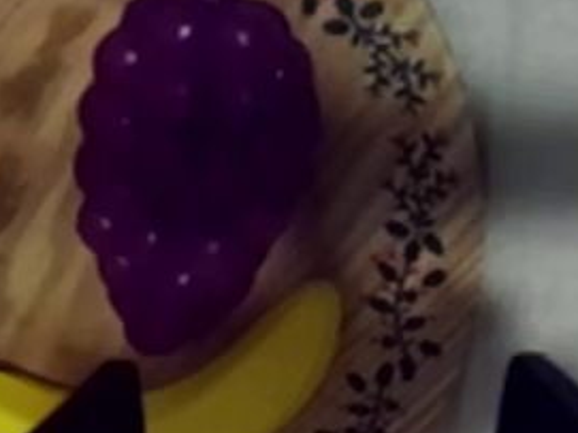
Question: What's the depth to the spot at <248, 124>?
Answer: 217 mm.

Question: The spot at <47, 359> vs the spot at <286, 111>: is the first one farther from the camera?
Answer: Yes.

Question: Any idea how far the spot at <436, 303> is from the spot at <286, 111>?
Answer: 84 mm.

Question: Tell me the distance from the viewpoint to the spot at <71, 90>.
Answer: 270 mm.

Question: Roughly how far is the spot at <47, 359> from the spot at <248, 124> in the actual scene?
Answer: 135 mm.

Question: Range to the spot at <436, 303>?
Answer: 263 mm.

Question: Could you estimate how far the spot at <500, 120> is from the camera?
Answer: 257 mm.

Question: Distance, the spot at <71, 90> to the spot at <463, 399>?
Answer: 172 mm.

